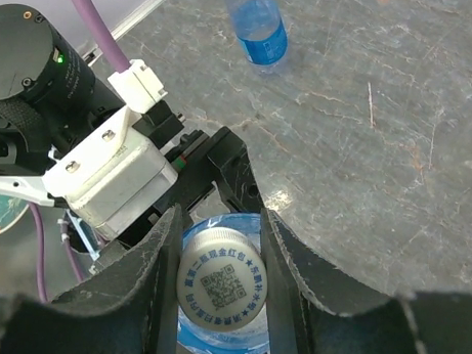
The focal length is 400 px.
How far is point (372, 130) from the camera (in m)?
0.539
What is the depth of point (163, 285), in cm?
8.0
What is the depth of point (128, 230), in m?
0.219
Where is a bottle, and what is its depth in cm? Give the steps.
Pixel: (252, 6)
Endpoints: (230, 15), (275, 0)
Size in pixels = √((275 - 230)² + (15 - 0)²) = 47 px
True size ≈ 5.7 cm
Depth = focal length · true size / size in pixels = 400 · 5.7 / 47 = 48.5 cm
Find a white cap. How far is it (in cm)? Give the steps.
Pixel: (222, 275)
Endpoints: (222, 227), (222, 330)
Size in pixels = 330 - 227 = 103 px
True size ≈ 3.0 cm
Depth = focal length · true size / size in pixels = 400 · 3.0 / 103 = 11.7 cm
